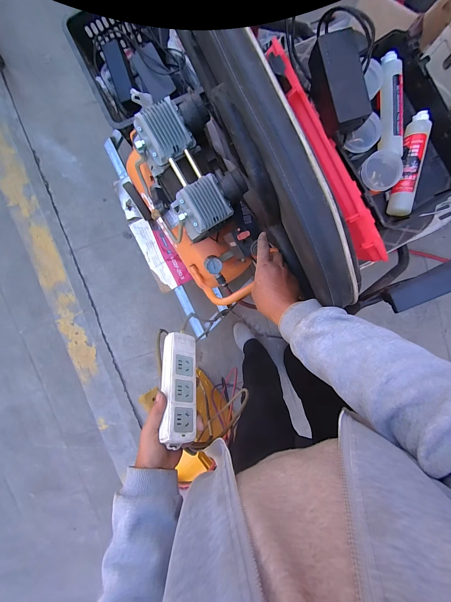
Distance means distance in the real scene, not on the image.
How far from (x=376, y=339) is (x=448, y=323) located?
1.311 meters

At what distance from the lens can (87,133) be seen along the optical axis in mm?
1071

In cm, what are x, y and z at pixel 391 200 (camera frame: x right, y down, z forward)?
(38.6, -23.4, 58.5)

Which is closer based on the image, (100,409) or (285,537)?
(285,537)

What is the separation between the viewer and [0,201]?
115.8 centimetres

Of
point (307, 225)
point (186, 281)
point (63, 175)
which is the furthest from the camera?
point (63, 175)

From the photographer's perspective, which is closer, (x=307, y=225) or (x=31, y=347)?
(x=307, y=225)

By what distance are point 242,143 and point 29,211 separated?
3.969ft

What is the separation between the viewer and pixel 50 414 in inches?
45.41

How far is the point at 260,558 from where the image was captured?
0.179 m

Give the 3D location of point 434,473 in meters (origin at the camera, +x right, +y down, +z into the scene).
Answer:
(0.163, 0.135, 0.196)

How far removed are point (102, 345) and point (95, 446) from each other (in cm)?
51.0

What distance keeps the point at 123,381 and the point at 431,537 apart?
1.252 m

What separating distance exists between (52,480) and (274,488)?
60.38 inches

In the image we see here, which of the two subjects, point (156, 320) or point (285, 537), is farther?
point (156, 320)

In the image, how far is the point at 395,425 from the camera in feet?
0.812

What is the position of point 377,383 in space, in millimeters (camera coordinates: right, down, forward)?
(150, 81, 248)

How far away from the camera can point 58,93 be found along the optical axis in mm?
1054

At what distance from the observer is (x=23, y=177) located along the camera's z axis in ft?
3.653

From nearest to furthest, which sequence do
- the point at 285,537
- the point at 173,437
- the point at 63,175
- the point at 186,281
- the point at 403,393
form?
the point at 285,537 < the point at 403,393 < the point at 173,437 < the point at 186,281 < the point at 63,175

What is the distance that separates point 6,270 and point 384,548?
1485 millimetres

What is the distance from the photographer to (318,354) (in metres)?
0.300

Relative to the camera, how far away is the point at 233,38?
0.286 m
